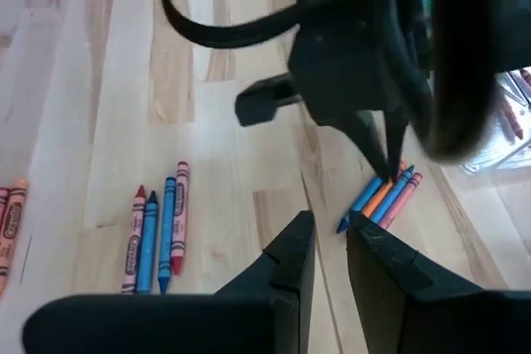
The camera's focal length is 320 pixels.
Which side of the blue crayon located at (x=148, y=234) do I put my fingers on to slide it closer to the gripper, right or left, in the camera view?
left

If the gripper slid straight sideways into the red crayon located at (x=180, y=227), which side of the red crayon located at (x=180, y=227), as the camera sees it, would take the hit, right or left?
right

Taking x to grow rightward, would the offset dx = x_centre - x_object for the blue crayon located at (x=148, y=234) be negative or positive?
positive

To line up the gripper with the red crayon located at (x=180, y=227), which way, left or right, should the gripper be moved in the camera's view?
left

